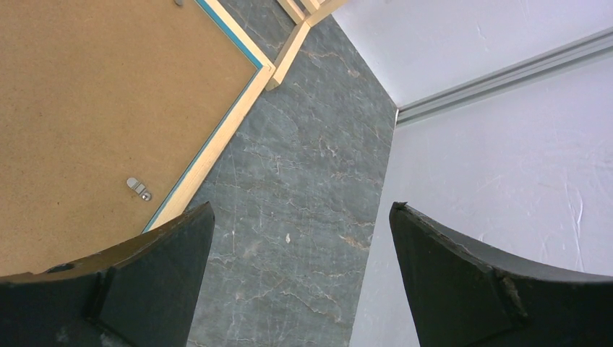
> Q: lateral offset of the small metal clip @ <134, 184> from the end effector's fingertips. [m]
Should be 0.133 m to the left.
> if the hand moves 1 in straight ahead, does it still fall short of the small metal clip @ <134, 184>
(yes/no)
Yes
